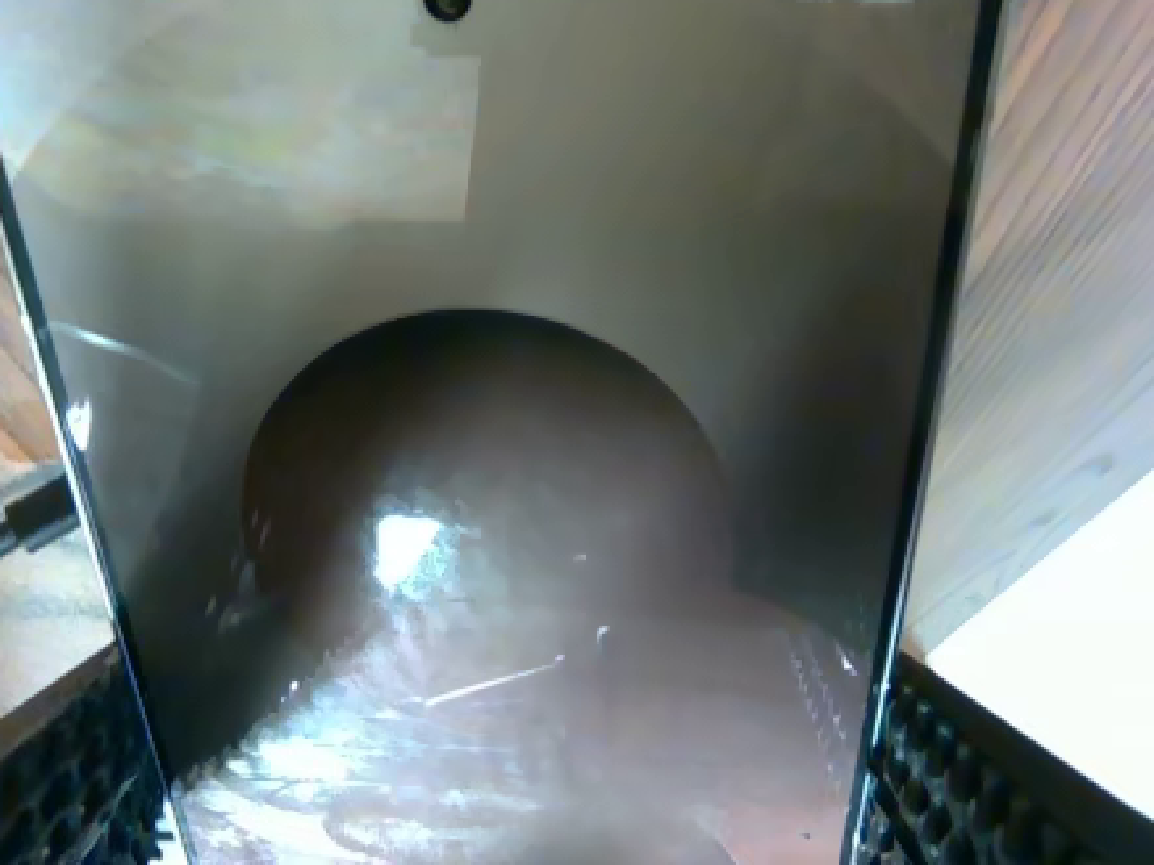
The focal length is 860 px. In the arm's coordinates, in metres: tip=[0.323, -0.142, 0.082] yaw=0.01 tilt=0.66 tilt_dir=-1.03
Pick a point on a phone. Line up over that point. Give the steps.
Phone: pixel (484, 198)
Where the gripper would land: (519, 694)
Gap right in the picture ≈ 0.007 m, ignoring height (the point only appears left of the landing spot because of the viewpoint)
Gap up in the picture ≈ 0.047 m
Picture right, in the arm's axes = (cos(yaw), sin(yaw)) = (cos(0.01), sin(0.01)) = (1.000, 0.010)
Picture up, in the arm's axes = (-sin(yaw), cos(yaw)) = (-0.010, 1.000)
Move = gap right × picture right + gap up × picture up = 0.007 × (1.000, 0.010) + 0.047 × (-0.010, 1.000) = (0.007, 0.047) m
Target = tip + move = (0.323, -0.142) + (0.007, 0.047) = (0.330, -0.095) m
Length of the move = √(0.007² + 0.047²) = 0.048 m
Lined up to begin with (within 0.02 m)? 0.048 ≥ 0.02, so no
